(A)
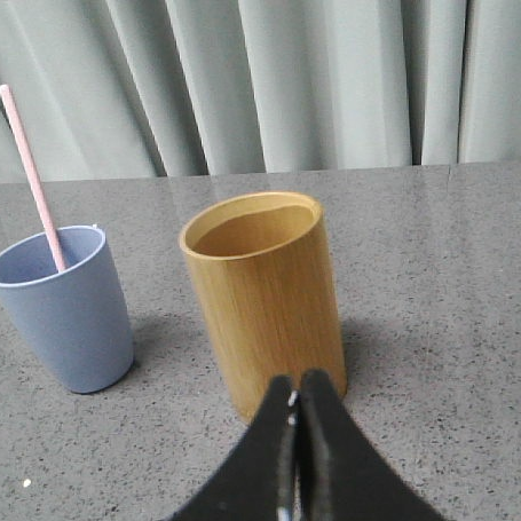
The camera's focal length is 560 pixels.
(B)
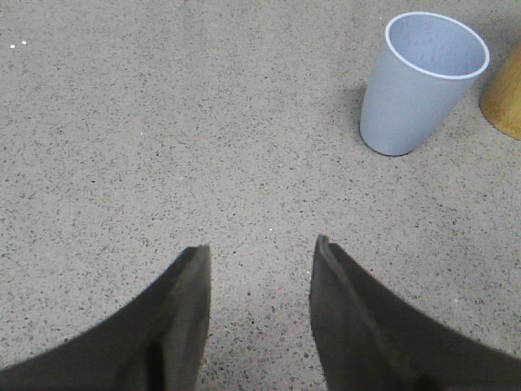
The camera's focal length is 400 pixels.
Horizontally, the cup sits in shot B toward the right.
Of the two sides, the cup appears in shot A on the left.
